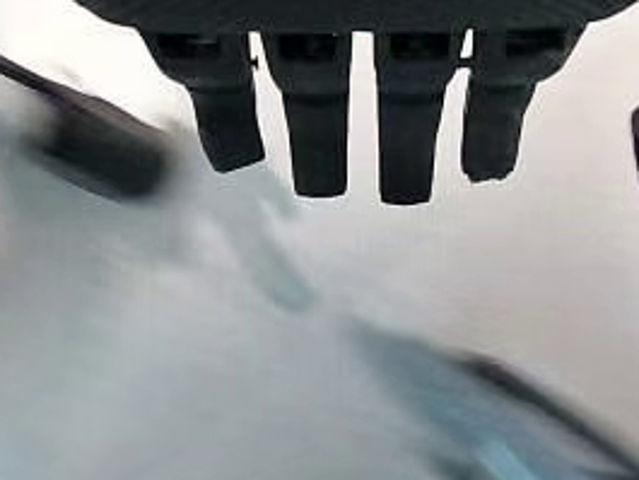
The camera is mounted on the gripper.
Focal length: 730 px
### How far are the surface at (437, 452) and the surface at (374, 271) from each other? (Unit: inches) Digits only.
7.0

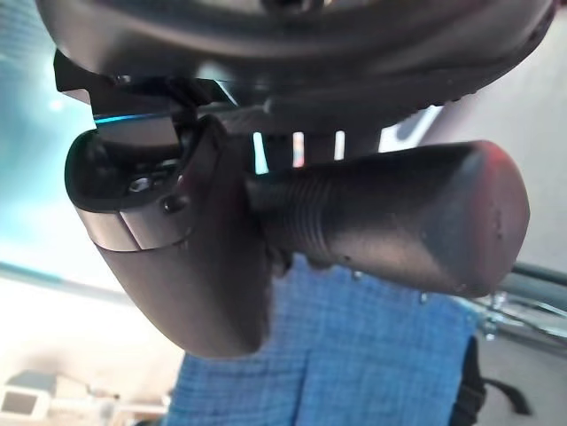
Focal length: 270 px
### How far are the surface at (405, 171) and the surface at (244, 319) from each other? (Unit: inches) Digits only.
2.5

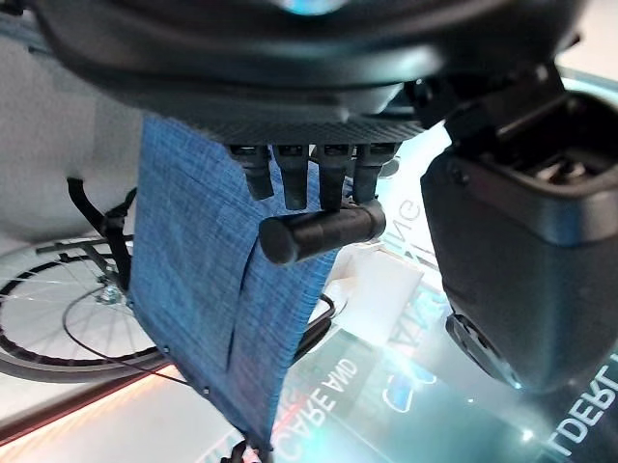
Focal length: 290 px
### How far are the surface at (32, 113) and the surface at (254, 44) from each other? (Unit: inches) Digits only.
33.4

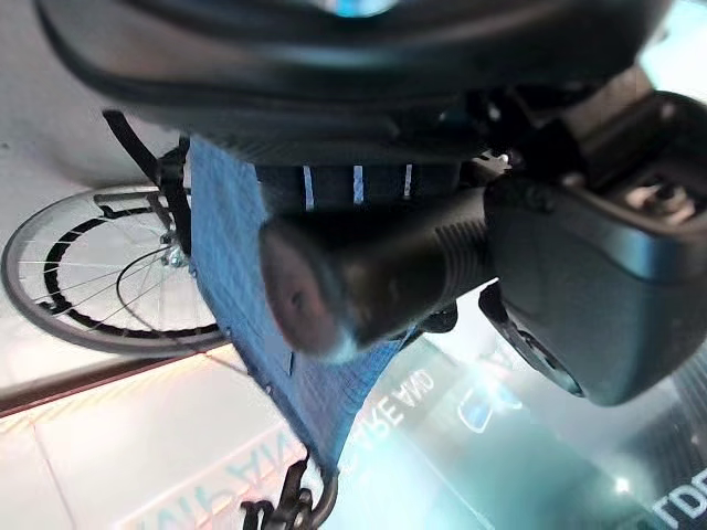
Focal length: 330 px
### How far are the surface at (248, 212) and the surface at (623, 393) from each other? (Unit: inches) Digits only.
14.3

